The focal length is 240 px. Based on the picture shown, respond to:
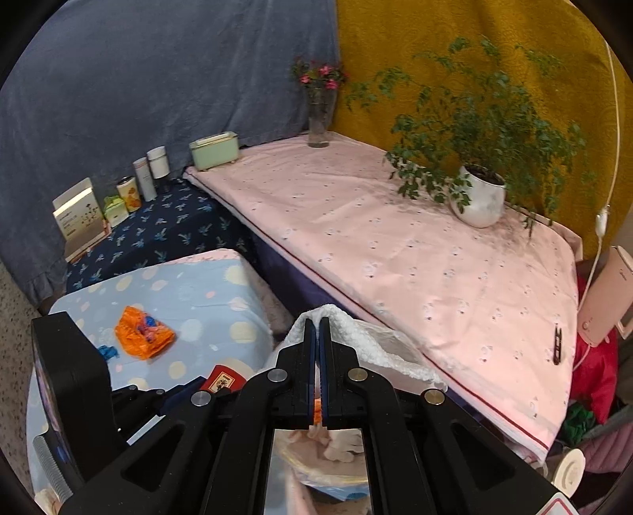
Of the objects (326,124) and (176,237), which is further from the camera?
(326,124)

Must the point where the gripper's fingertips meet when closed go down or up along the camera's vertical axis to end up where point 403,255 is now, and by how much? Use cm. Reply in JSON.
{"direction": "up", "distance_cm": 5.8}

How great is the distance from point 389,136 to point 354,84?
0.275m

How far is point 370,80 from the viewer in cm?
75.3

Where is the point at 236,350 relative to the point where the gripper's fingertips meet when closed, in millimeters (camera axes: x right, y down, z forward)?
(-131, 97, 230)

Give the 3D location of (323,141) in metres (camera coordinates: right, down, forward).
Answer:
(0.025, -0.565, 1.014)

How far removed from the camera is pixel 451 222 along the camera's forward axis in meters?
0.566

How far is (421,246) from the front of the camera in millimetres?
493

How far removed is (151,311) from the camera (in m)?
0.407

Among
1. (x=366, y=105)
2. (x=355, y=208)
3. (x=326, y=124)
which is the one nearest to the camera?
(x=355, y=208)

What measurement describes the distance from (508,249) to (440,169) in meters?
0.271

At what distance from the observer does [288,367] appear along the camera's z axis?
8.6 cm

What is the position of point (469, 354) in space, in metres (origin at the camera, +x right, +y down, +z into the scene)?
(0.228, 0.134, 0.304)

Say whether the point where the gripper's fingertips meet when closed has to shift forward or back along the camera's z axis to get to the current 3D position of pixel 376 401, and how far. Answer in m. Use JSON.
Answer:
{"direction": "back", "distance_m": 0.064}

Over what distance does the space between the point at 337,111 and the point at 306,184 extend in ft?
1.916

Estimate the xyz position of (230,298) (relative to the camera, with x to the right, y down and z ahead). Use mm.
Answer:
(-165, 60, 437)

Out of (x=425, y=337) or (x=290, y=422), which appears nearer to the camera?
(x=290, y=422)

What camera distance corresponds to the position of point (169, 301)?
427mm

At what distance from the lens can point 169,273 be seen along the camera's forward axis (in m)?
0.487

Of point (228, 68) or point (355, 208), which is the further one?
point (228, 68)

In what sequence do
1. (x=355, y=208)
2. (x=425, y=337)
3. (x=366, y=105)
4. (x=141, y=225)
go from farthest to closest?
1. (x=366, y=105)
2. (x=141, y=225)
3. (x=355, y=208)
4. (x=425, y=337)

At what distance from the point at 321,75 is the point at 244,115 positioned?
0.387 metres

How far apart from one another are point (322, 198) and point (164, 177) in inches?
29.59

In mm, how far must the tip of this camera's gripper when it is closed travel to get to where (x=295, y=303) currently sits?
788

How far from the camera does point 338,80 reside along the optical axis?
2.614 ft

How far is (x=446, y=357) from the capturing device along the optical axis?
0.305 metres

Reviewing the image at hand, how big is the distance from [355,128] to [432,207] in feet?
2.116
